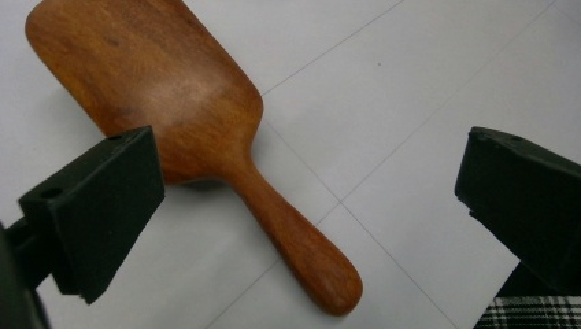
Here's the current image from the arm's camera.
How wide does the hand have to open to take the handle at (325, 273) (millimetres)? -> 22 millimetres.
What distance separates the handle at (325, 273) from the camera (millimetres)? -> 157 millimetres.
